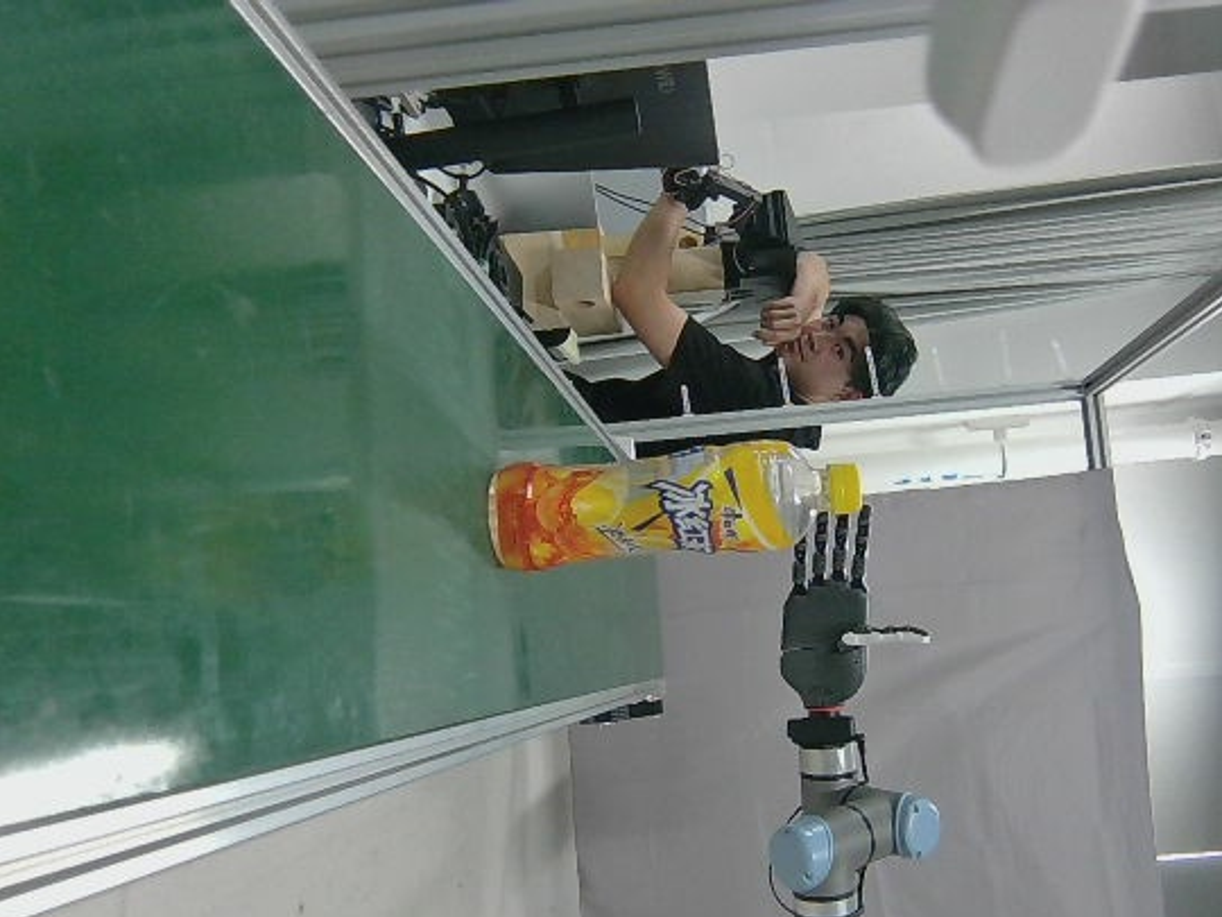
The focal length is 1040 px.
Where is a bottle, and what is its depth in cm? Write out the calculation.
Position in the image: (750, 496)
Edges: (671, 455), (679, 549)
Size in pixels = √((679 − 671)² + (549 − 455)²) = 94 px
Actual size ≈ 5.8 cm
Depth = focal length × actual size ÷ size in pixels = 1040 × 5.8 ÷ 94 = 64.2 cm
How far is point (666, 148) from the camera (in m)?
1.342
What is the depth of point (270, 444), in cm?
33.9
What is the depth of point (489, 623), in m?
0.587
